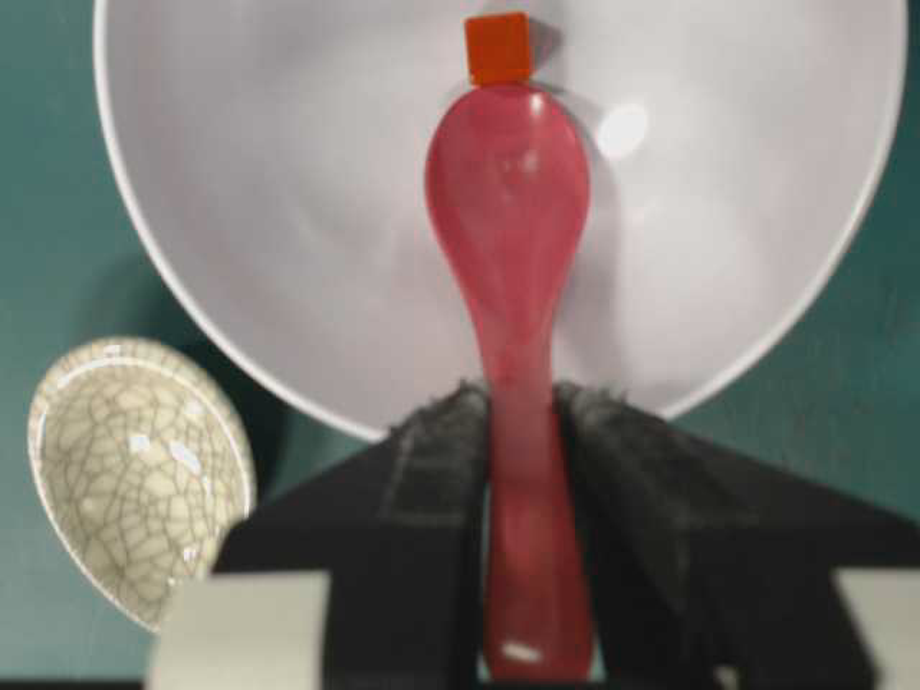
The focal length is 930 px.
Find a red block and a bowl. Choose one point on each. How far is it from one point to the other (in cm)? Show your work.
Red block: pixel (499, 46), depth ≈ 21.9 cm
Bowl: pixel (260, 214), depth ≈ 21.7 cm
Gap in the image plane ≈ 6.8 cm
Depth gap = 21.9 - 21.7 = 0.2 cm
Total distance = √(gap in the image plane² + depth gap²) = √(6.8² + 0.2²) = 6.8 cm
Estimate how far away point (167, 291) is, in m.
0.266
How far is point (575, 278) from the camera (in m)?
0.230
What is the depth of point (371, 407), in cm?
20.4
